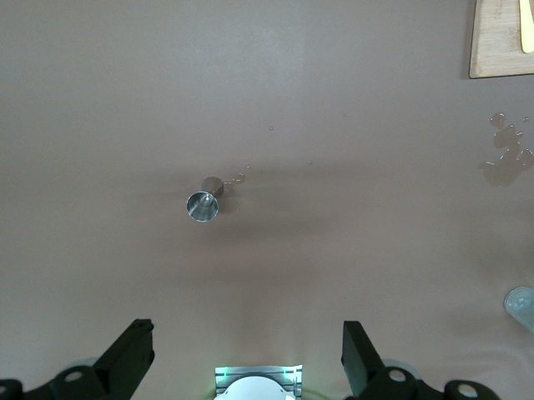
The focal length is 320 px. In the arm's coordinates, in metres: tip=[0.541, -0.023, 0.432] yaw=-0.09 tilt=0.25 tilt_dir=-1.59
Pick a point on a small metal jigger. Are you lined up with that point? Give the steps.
Small metal jigger: pixel (203, 204)
Spot straight below the gripper: (259, 158)
Error right in the image ≈ -0.084 m
Error up in the image ≈ -0.047 m
Image right, in the arm's axes = (cos(yaw), sin(yaw)) = (cos(-0.09), sin(-0.09)) = (0.996, -0.090)
Image up, in the arm's axes = (-sin(yaw), cos(yaw)) = (0.090, 0.996)
Move = error right · image right + error up · image up = -0.084 · (0.996, -0.090) + (-0.047) · (0.090, 0.996) = (-0.088, -0.039) m
New position = tip + move = (0.541, -0.023) + (-0.088, -0.039) = (0.453, -0.062) m
Distance to move = √((-0.088)² + (-0.039)²) = 0.096 m
Lined up (within 0.02 m)? 0.096 ≥ 0.02, so no
